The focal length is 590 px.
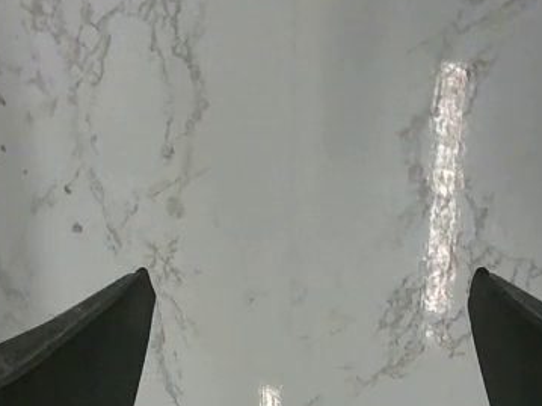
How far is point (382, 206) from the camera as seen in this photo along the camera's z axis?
0.26 meters

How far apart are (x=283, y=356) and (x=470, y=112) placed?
0.16 m

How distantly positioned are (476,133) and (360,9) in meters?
0.07

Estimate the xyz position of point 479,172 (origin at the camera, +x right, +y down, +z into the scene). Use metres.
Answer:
(0.082, -0.012, 0.228)

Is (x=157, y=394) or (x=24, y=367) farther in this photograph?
(x=157, y=394)

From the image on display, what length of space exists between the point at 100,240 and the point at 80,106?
0.275 feet

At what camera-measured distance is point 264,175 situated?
0.29 m

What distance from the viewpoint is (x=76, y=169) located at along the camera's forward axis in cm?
37.8

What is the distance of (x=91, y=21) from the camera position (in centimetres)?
34.1

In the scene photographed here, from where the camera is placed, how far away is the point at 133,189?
0.35 m

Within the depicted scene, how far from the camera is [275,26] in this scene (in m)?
0.27

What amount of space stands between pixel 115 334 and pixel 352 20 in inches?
6.78

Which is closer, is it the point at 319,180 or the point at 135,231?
the point at 319,180

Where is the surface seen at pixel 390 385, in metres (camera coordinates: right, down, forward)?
(0.056, 0.086, 0.274)

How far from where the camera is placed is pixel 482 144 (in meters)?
0.23

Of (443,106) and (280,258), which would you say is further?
(280,258)

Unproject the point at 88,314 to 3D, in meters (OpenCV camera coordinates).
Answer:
(-0.035, 0.022, 0.117)

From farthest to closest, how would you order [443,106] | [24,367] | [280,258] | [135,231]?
1. [135,231]
2. [280,258]
3. [443,106]
4. [24,367]

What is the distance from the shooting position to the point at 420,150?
9.47 inches

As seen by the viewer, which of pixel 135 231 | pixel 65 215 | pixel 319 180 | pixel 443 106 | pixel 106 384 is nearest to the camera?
pixel 106 384

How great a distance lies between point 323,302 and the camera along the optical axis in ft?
0.94

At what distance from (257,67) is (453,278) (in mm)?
132

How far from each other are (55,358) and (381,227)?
0.18m
